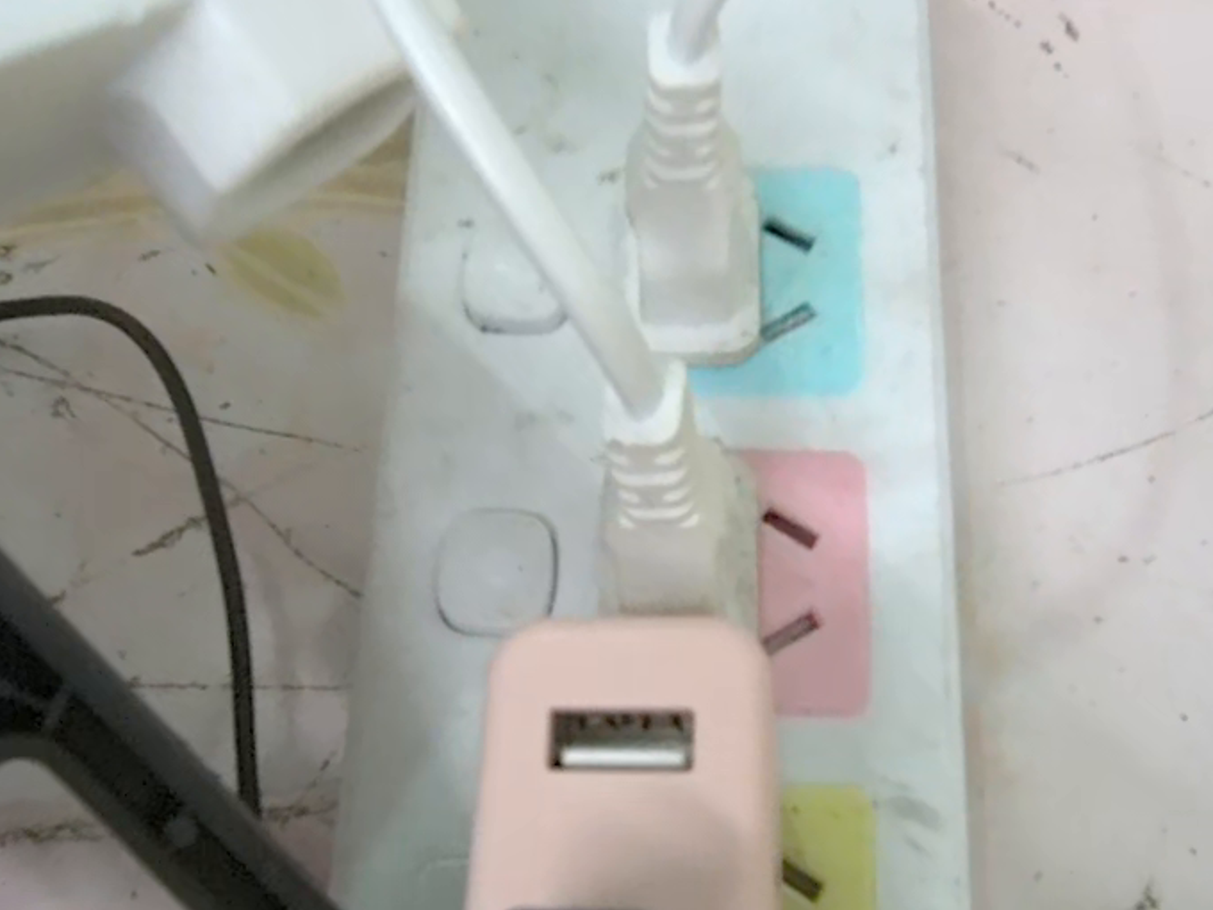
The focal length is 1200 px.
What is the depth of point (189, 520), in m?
0.197
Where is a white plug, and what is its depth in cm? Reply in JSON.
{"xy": [696, 215], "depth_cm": 15.2}
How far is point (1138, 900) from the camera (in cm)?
17.3
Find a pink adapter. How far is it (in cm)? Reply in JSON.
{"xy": [625, 862], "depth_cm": 10.1}
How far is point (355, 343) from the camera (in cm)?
20.5
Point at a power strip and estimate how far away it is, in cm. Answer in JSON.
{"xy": [839, 400], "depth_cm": 16.6}
